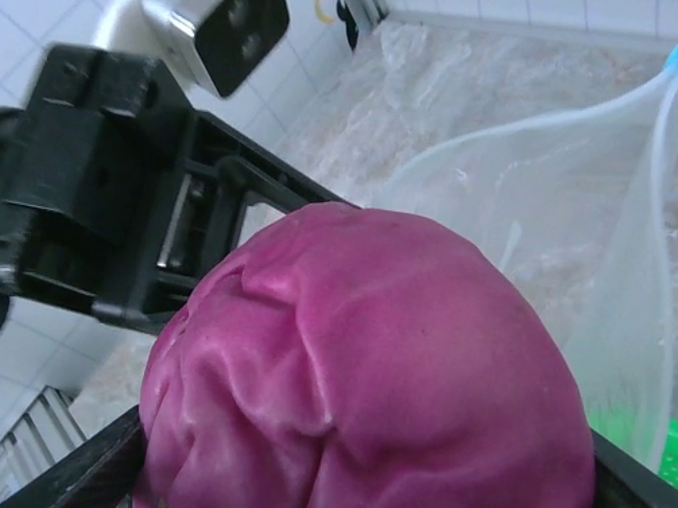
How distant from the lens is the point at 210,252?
0.15m

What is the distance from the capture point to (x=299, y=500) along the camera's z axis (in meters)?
0.07

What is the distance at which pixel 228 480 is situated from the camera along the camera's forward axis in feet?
0.22

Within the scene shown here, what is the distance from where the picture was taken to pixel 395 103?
27.16 inches

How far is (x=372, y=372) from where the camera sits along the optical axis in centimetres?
6.7

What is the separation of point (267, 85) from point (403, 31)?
0.702 ft

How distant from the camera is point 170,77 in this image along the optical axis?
0.456ft

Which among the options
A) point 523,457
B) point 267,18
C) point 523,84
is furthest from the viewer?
point 523,84

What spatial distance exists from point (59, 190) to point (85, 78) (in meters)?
0.03

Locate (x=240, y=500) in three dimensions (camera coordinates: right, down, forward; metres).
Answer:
(-0.012, 0.031, 0.067)

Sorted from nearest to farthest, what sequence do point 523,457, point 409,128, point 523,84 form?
point 523,457, point 523,84, point 409,128

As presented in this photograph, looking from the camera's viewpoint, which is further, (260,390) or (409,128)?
(409,128)

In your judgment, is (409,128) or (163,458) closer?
(163,458)

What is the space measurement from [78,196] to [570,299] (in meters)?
0.42

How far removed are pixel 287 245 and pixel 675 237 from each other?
473 millimetres

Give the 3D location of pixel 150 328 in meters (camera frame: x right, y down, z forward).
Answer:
(-0.051, 0.020, 0.141)

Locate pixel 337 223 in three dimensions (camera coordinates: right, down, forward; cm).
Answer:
(0.0, -0.5, 8.6)

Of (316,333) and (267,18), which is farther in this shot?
(267,18)

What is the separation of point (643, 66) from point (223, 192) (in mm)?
561

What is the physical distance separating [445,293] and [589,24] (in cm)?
68.5

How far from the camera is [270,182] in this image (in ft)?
0.51

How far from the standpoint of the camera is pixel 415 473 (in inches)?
2.52

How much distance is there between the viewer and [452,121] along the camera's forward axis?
63.0 cm
